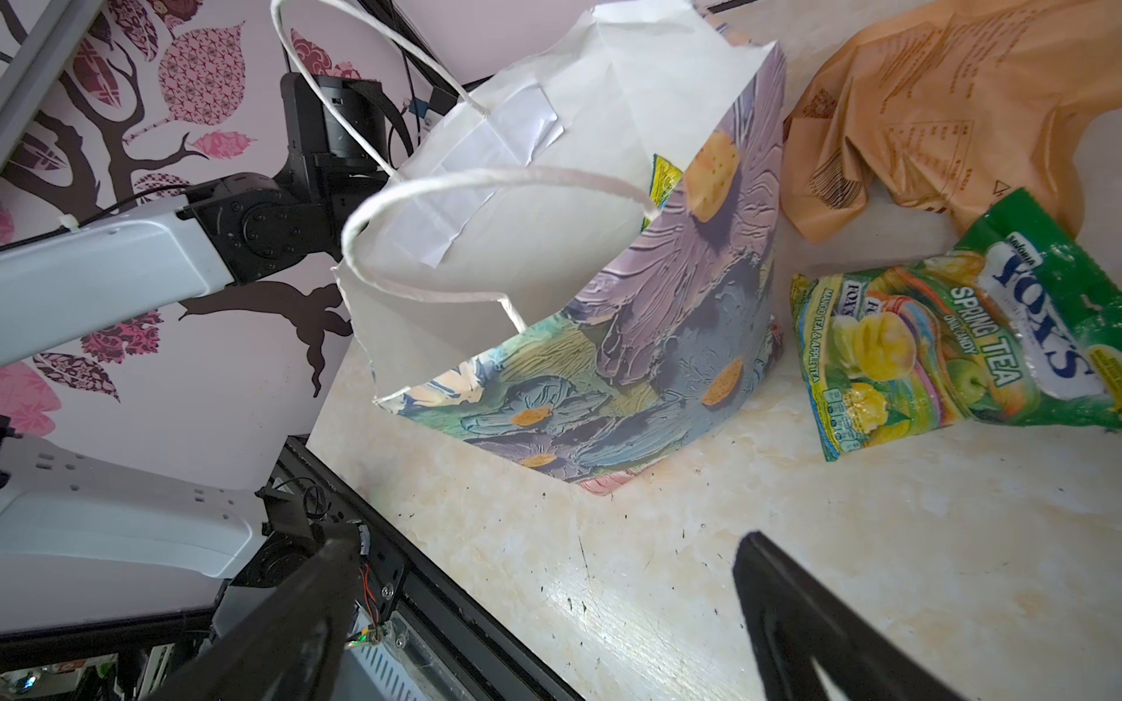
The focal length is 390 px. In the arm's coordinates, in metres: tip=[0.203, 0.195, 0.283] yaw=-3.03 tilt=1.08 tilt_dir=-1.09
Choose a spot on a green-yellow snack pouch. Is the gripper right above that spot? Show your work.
Green-yellow snack pouch: at (983, 332)
Going straight down, the gripper lands at: (740, 557)
Gap right in the image ≈ 0.165 m
Gap up in the image ≈ 0.107 m
Image right, in the arm's axes = (cos(yaw), sin(yaw)) = (cos(-3.03), sin(-3.03)) = (-0.994, -0.111)
Image up, in the arm's axes = (-sin(yaw), cos(yaw)) = (0.111, -0.994)
Move = gap right * image right + gap up * image up = 0.165 * (-0.994, -0.111) + 0.107 * (0.111, -0.994) = (-0.152, -0.125) m
Goal = tip + move = (0.203, 0.195) + (-0.152, -0.125) = (0.051, 0.070) m
Length of the move = sqrt((-0.152)^2 + (-0.125)^2) = 0.197 m
Lined up (within 0.02 m)? 0.197 >= 0.02, so no
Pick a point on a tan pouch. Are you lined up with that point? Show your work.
Tan pouch: at (952, 103)
Going straight down, the gripper lands at: (740, 557)
Gap right in the image ≈ 0.200 m
Gap up in the image ≈ 0.247 m
Image right, in the arm's axes = (cos(yaw), sin(yaw)) = (cos(-3.03), sin(-3.03)) = (-0.994, -0.111)
Image up, in the arm's axes = (-sin(yaw), cos(yaw)) = (0.111, -0.994)
Move = gap right * image right + gap up * image up = 0.200 * (-0.994, -0.111) + 0.247 * (0.111, -0.994) = (-0.171, -0.268) m
Goal = tip + move = (0.203, 0.195) + (-0.171, -0.268) = (0.032, -0.073) m
Length of the move = sqrt((-0.171)^2 + (-0.268)^2) = 0.318 m
Lined up (within 0.02 m)? 0.318 >= 0.02, so no
